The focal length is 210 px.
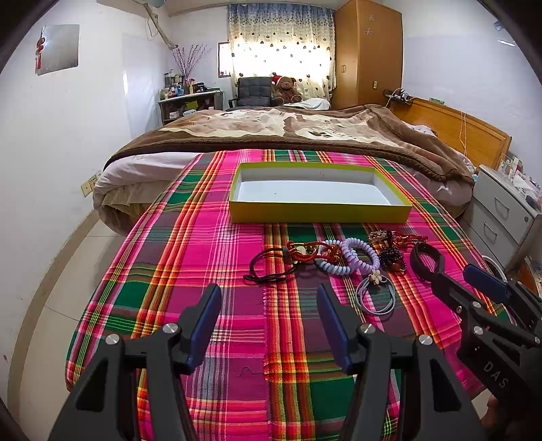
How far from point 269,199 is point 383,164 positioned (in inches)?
14.70

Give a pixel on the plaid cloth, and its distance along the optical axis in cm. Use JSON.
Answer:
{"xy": [203, 244], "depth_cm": 25.1}

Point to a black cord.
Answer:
[267,269]

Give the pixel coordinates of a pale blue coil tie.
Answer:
[329, 266]

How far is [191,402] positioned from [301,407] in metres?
0.083

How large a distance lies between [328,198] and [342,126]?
3.873 feet

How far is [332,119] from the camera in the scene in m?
1.341

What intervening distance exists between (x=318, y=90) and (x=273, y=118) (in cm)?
157.8

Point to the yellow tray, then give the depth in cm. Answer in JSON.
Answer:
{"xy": [320, 212], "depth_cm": 27.2}

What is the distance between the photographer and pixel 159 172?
1.976ft

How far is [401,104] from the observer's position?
1449mm

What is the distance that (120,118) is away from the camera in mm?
1304

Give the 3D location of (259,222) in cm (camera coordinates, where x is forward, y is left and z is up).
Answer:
(28.4, 1.1, 1.4)

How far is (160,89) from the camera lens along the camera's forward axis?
1.843m

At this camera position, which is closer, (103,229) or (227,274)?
(227,274)

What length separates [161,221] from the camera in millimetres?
284

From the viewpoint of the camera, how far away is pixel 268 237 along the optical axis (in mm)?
261

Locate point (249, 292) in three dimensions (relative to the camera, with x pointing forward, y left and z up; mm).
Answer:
(199, 18, -58)

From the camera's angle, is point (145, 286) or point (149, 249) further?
point (149, 249)

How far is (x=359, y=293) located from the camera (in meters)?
0.192

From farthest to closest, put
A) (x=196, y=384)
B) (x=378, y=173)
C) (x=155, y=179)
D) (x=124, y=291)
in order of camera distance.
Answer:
1. (x=155, y=179)
2. (x=378, y=173)
3. (x=124, y=291)
4. (x=196, y=384)
